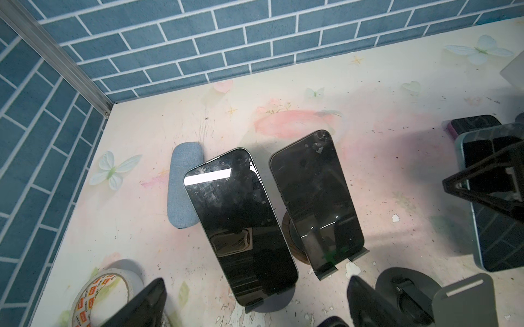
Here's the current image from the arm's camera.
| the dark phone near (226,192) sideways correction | left by 1.0 in |
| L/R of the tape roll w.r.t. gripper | left |
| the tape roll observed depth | 11.2 in |
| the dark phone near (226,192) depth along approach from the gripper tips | 3.7 in |
